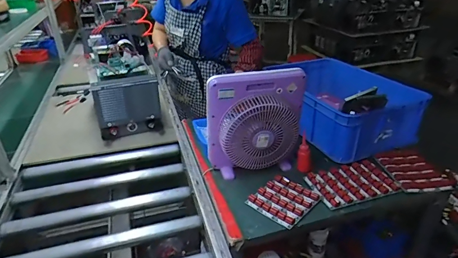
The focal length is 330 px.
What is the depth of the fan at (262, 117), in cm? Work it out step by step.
Opposite edges: (232, 73), (231, 179)
Actual span ≈ 35.1 cm
Apparent span = √((232 − 231)² + (179 − 73)²) = 106 px
Distance from the camera = focal length × actual span / apparent span = 330 × 35.1 / 106 = 109.3 cm
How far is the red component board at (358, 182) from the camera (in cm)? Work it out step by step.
Opposite edges: (304, 177), (401, 190)
Actual span ≈ 32.5 cm
Apparent span = √((401 − 304)² + (190 − 177)²) = 98 px
Distance from the camera = focal length × actual span / apparent span = 330 × 32.5 / 98 = 109.4 cm
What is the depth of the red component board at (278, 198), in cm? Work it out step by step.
Opposite edges: (245, 203), (320, 197)
Actual span ≈ 23.3 cm
Apparent span = √((320 − 245)² + (203 − 197)²) = 75 px
Distance from the camera = focal length × actual span / apparent span = 330 × 23.3 / 75 = 102.5 cm
